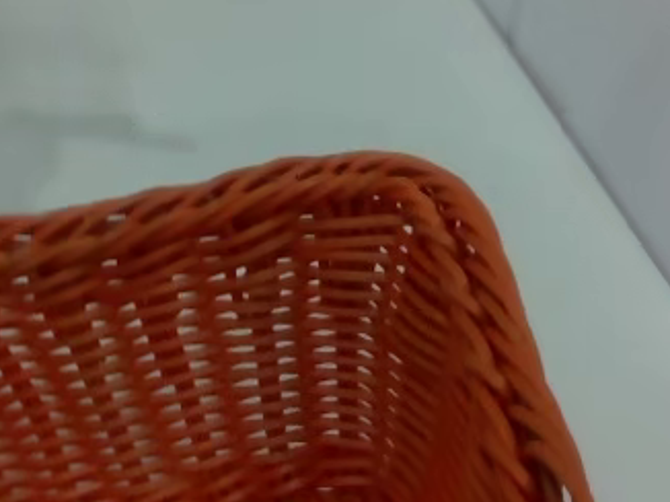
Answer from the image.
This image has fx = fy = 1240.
1. Given the surface at (662, 476) and the surface at (309, 142), return the one farther from the camera. Answer in JSON.
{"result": "surface at (309, 142)"}
2. is the camera less than 40 cm away from the surface at (650, 157)
Answer in JSON.
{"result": false}
3. Between the surface at (613, 83) and the surface at (660, 120), what's the distance? (Unit: centimeters) Roughly is fine. Answer in JSON.
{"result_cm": 5}
4. Please give distance of the surface at (309, 142) from the surface at (650, 157). (Unit: centimeters) Roughly is fine. Answer in JSON.
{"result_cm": 17}
5. From the camera, how far is the surface at (613, 83)? (Unit: centimeters) Roughly is fine. Answer in JSON.
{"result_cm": 58}
6. How far are the surface at (609, 254) and the surface at (601, 227) from each other? (Unit: centimeters) Roughly is fine. Answer in JSON.
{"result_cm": 2}
